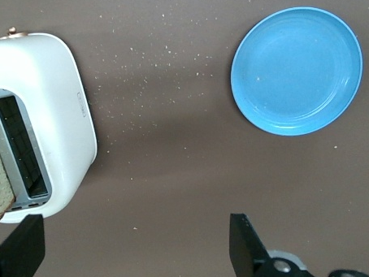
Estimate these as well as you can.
(1) Give me the range from the camera to the blue plate at (297, 70).
Solution: 19.3 in
(2) Using the camera on the wrist, should the hand be nudged up or down to point right at the white toaster at (50, 107)?
Solution: up
(3) Is the blue plate at (297, 70) to the gripper's left or to its right?
Solution: right
(4) 20 in forward along the gripper axis — would that still leave it short of the white toaster at (50, 107)?
Solution: nope
